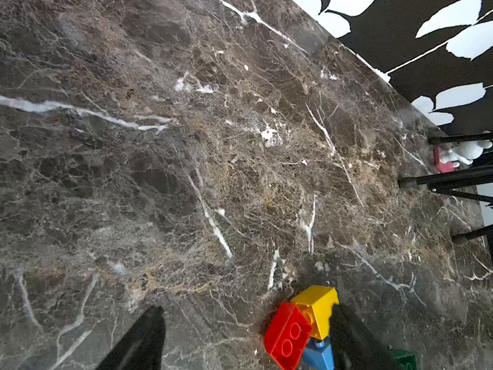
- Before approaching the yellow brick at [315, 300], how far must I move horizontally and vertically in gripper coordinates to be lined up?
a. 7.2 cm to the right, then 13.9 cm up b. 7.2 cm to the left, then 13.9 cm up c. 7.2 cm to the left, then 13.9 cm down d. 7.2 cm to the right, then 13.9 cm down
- d
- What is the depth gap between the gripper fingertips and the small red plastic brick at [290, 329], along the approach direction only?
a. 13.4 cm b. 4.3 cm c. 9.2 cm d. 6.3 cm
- c
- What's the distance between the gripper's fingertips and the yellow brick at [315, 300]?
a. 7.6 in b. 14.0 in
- a
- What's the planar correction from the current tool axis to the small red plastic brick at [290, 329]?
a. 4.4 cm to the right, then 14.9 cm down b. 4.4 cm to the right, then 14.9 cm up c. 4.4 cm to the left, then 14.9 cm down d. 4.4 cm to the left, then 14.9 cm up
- a
